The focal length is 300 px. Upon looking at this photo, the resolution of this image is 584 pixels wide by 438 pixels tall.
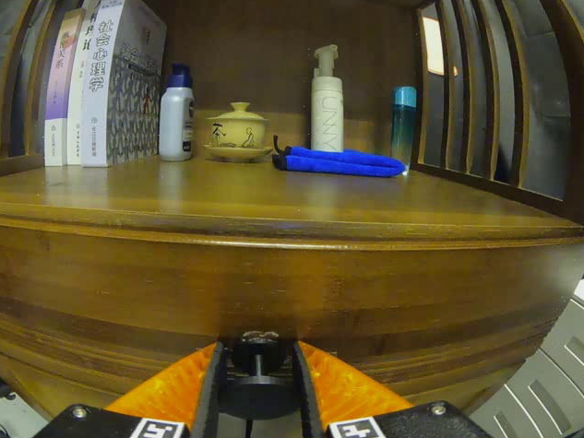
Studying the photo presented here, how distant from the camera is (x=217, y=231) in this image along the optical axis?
0.406 feet

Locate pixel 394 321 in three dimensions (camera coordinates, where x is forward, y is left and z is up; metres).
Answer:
(0.142, -0.054, -0.060)

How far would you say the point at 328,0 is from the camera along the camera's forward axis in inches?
15.16

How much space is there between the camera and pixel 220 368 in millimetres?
110

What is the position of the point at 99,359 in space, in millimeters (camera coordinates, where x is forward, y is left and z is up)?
(127, 106, -92)

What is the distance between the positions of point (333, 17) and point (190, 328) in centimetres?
53.9

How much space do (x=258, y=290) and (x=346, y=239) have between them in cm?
4.6

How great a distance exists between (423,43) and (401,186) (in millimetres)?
360

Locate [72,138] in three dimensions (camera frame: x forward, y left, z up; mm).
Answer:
(264, 244, 106)

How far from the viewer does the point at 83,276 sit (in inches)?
4.55

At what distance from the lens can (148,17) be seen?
0.277 m

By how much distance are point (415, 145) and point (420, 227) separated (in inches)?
15.81

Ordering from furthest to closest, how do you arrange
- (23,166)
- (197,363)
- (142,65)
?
1. (142,65)
2. (23,166)
3. (197,363)

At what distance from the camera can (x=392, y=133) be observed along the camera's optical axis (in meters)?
0.398

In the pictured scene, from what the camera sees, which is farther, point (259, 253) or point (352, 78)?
point (352, 78)

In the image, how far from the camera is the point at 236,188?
18.8 centimetres

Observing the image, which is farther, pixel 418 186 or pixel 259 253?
pixel 418 186

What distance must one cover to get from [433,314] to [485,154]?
0.271 metres

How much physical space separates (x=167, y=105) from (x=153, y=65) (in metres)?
0.121

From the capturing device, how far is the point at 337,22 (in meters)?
0.402

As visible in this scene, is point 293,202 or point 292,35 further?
point 292,35

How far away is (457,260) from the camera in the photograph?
0.449ft

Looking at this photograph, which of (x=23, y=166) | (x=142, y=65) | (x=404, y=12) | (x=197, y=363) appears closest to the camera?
(x=197, y=363)
